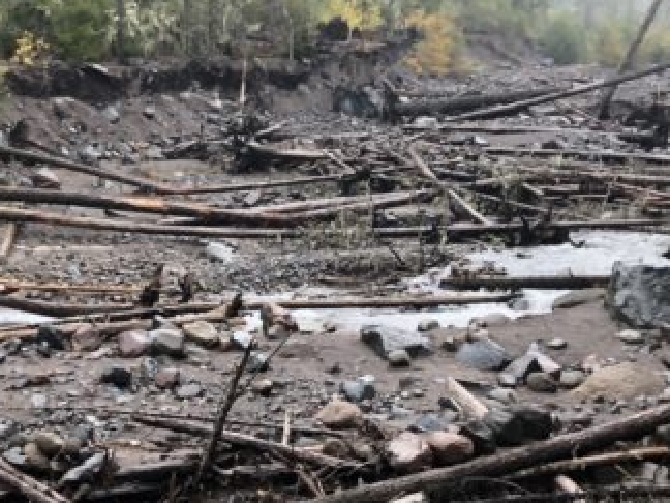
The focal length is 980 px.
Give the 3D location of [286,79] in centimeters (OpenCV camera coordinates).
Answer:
(-209, -718, 4071)

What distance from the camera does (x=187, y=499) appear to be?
736cm

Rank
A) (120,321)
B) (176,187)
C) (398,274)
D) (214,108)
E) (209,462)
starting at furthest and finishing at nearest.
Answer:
1. (214,108)
2. (176,187)
3. (398,274)
4. (120,321)
5. (209,462)

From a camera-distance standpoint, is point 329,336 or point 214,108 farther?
point 214,108

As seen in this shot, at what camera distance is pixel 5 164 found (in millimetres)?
22587

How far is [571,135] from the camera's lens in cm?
3331

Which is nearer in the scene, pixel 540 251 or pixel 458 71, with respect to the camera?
pixel 540 251

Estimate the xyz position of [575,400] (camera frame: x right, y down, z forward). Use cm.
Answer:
(245, 153, 1027)

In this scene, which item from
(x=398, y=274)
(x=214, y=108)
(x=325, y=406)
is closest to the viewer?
(x=325, y=406)

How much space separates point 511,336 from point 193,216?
7482 millimetres

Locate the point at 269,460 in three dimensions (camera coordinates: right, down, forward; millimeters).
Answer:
(-520, 1631, 7628)

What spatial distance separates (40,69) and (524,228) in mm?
16656

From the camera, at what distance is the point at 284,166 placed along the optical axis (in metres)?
24.7

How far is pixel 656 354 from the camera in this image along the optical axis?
11.9m

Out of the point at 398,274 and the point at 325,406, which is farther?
the point at 398,274

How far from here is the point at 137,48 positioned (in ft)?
118

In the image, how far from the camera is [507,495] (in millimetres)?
7253

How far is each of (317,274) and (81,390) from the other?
6.37 m

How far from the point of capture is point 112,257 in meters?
16.1

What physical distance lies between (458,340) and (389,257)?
13.9 ft

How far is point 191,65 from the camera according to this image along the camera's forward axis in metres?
36.2

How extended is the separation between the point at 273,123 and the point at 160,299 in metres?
20.6

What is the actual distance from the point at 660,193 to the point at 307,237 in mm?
7924
